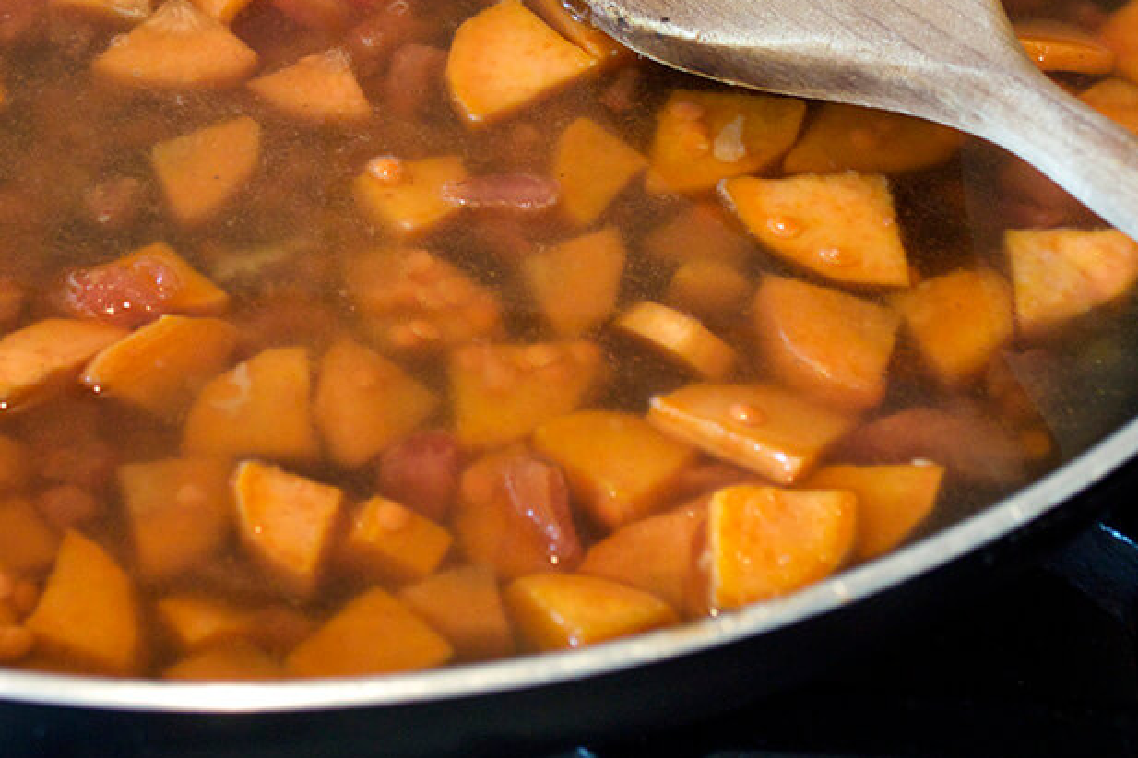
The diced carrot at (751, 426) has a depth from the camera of 0.38 m.
